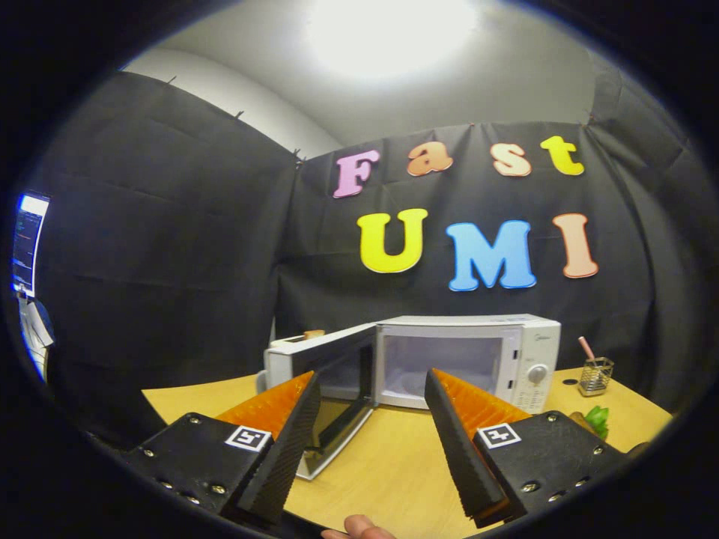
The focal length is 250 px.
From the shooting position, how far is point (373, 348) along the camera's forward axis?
0.49 metres

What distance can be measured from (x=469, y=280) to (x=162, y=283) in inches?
47.19

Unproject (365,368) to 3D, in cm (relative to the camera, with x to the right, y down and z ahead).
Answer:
(0.9, 23.1, 46.1)

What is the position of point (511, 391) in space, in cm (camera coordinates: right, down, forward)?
(30.0, 27.5, 35.9)

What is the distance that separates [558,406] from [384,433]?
41.2 centimetres

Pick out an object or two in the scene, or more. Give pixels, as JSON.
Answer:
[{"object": "wooden table", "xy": [404, 465]}, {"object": "little wire holder", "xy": [596, 376]}, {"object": "white microwave", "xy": [467, 359]}]

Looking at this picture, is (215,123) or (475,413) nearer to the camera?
(475,413)

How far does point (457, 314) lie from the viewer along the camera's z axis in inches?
33.36

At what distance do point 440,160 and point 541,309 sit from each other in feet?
2.86

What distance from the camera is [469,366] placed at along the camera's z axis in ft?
1.76

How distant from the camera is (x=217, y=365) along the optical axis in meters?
0.88

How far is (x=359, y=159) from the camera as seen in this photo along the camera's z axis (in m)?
1.24

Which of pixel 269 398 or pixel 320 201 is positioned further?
pixel 320 201

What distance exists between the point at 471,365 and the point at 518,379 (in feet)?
0.65

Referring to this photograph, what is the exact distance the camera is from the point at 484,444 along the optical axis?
0.181ft

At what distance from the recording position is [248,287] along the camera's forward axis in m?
1.09

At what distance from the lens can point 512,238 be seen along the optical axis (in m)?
0.80

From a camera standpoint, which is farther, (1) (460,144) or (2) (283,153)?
(2) (283,153)
